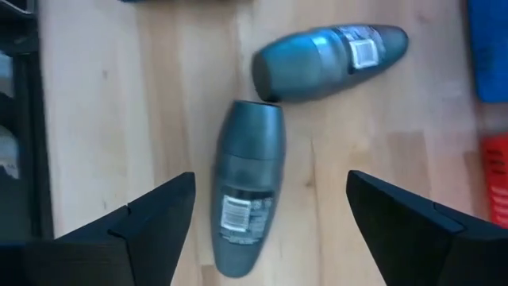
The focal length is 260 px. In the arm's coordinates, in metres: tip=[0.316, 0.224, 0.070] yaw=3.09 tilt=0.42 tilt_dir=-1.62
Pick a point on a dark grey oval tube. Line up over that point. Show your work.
Dark grey oval tube: at (251, 147)
Spot straight below the gripper: (271, 178)
Error right in the image ~ -0.012 m
Error up in the image ~ 0.017 m
Image right, in the arm's axes = (cos(yaw), sin(yaw)) = (cos(3.09), sin(3.09)) = (-0.999, 0.052)
Image up, in the arm's axes = (-sin(yaw), cos(yaw)) = (-0.052, -0.999)
Move = error right * image right + error up * image up = -0.012 * (-0.999, 0.052) + 0.017 * (-0.052, -0.999) = (0.011, -0.018) m
Goal = tip + move = (0.316, 0.224) + (0.011, -0.018) = (0.327, 0.206) m
Distance to move = sqrt(0.011**2 + (-0.018)**2) = 0.021 m
Lined up before moving (within 0.02 m)? 0.021 >= 0.02, so no
